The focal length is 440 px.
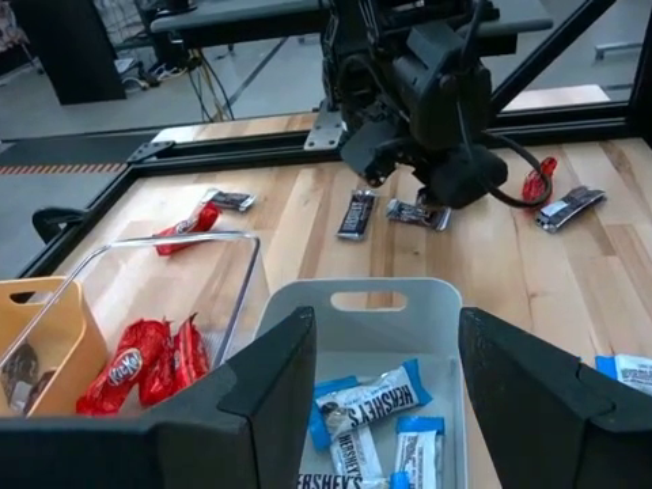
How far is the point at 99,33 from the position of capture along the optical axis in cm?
384.8

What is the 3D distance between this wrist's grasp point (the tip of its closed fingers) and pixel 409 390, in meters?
0.227

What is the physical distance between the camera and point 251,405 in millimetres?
62

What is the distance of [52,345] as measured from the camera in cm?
40.7

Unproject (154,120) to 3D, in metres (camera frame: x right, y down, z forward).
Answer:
(-1.346, -0.976, 3.526)

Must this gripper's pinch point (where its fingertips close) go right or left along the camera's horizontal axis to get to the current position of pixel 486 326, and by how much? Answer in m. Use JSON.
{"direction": "right", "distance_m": 0.018}

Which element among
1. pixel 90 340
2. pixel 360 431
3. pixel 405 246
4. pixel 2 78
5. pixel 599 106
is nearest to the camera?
pixel 360 431

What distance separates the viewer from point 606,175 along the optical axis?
1.609 ft

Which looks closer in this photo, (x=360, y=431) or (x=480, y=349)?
(x=480, y=349)

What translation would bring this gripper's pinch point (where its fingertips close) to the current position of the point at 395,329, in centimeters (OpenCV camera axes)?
(3.9, 4.6, 23.2)

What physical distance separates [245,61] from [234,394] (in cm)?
442.8

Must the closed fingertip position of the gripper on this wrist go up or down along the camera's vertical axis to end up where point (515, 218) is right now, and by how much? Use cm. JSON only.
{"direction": "up", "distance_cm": 4.9}

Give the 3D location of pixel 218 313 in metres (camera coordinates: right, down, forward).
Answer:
(-0.106, 0.068, 0.440)

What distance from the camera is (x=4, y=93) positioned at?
16.468 feet

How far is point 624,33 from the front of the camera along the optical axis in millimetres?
3045

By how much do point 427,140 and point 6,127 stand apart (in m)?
4.825

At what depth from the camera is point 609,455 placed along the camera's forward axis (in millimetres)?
52

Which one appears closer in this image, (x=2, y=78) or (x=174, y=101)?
(x=174, y=101)

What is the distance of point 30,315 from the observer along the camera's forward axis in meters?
0.427

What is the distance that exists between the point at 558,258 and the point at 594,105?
310 millimetres

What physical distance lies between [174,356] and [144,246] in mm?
223

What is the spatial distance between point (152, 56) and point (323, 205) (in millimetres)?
4909

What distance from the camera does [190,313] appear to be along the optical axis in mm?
448

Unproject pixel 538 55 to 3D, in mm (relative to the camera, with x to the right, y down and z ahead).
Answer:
(250, -223, 504)

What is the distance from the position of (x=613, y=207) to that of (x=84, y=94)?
467.3 centimetres

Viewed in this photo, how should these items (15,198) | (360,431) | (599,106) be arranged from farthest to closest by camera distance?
1. (15,198)
2. (599,106)
3. (360,431)

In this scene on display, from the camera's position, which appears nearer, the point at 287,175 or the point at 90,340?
the point at 90,340
